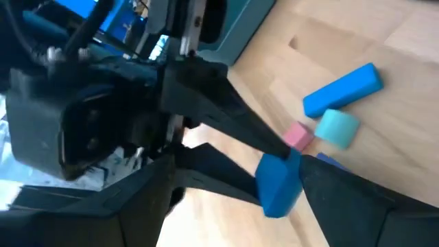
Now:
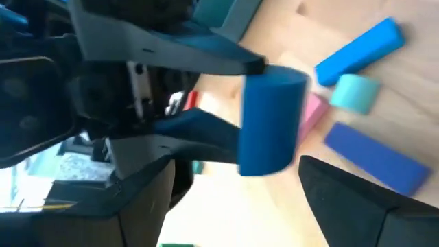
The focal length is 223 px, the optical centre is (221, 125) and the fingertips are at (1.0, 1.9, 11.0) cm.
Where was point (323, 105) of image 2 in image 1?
[308, 135]
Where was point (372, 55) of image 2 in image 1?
[354, 95]
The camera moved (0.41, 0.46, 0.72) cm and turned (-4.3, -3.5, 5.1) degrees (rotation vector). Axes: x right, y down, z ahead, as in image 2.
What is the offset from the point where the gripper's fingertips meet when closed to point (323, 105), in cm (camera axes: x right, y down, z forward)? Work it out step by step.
Match in image 1: (308, 135)
Lens distortion: small
Corrected for the turn = (308, 135) rotated by (4.3, 3.5, -5.1) degrees = (324, 110)
Shift in y = 110 - 105 = 5 px, too small to triangulate
Depth by eye ≈ 23.1 cm
Right of the camera = (x - centre x) · depth / focal length = (323 - 221) · 23.1 / 223 = 10.6 cm
Down from the camera = (y - centre y) · depth / focal length = (105 - 125) · 23.1 / 223 = -2.1 cm
From the fingertips = (right, down, depth) - fingertips = (10.6, -2.1, 23.1) - (1.0, 1.9, 11.0) = (9.6, -4.0, 12.1) cm
Is that point where the fingertips would close? no
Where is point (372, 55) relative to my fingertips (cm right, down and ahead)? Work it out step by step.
Match in image 1: (354, 95)
Lens distortion: small
Corrected for the turn = (354, 95) rotated by (4.3, 3.5, -5.1) degrees = (371, 63)
Shift in y = 63 - 55 = 8 px, too small to triangulate
Depth by eye ≈ 19.5 cm
Right of the camera ≈ 13.4 cm
Down from the camera ≈ -6.2 cm
From the fingertips = (right, down, depth) - fingertips = (13.4, -6.2, 19.5) - (1.0, 1.9, 11.0) = (12.4, -8.1, 8.5) cm
Is that point where the fingertips would close? no
